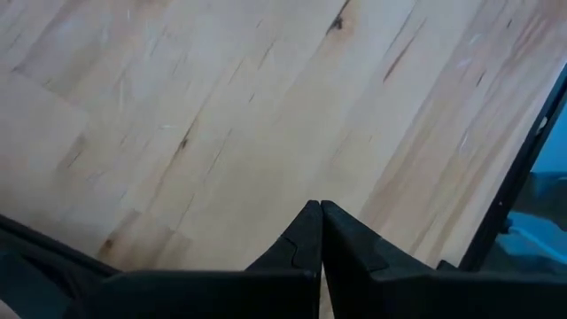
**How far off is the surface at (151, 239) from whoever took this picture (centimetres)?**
17.2 cm from the camera.

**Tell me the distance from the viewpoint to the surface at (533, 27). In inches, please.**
That's 9.1 in.

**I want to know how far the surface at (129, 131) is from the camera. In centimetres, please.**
Roughly 16.6 cm.

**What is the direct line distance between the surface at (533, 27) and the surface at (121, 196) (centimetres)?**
They're about 33.2 cm apart.

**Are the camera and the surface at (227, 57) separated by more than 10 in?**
No.

